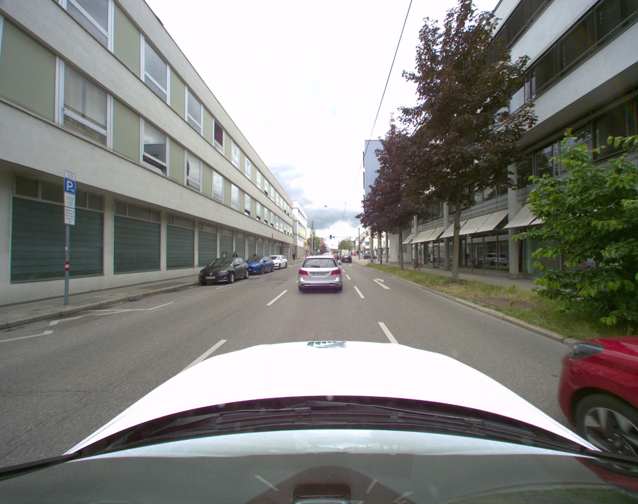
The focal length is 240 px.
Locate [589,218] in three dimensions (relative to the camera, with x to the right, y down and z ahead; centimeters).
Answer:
(448, -53, 402)

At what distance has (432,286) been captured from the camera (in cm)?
1037

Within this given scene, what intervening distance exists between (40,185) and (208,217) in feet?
30.6

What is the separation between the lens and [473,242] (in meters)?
17.6

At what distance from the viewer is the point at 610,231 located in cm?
391

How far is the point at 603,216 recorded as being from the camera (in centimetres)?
394

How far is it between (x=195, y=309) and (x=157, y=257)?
343 inches

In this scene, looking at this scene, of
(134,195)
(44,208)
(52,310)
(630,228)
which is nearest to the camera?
(630,228)

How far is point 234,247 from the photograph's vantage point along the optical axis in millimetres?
23935

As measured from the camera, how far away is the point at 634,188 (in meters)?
3.72

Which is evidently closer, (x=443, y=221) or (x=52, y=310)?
(x=52, y=310)

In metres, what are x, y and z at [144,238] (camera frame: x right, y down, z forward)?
(-9.47, -0.63, 12.65)

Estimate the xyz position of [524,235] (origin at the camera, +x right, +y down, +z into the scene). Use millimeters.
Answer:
(4407, -329, 5236)

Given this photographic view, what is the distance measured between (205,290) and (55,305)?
4.58 metres

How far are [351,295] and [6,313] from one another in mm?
9378

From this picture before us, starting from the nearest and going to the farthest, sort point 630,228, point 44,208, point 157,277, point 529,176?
point 630,228 → point 529,176 → point 44,208 → point 157,277

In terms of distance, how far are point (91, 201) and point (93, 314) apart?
6326 millimetres

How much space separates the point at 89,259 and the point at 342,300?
1053cm

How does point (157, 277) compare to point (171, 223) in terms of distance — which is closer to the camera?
point (157, 277)

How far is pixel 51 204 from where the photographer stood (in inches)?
329

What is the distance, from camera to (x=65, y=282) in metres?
8.78

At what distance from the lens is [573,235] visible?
466cm

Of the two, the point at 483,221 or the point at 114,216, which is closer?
the point at 114,216
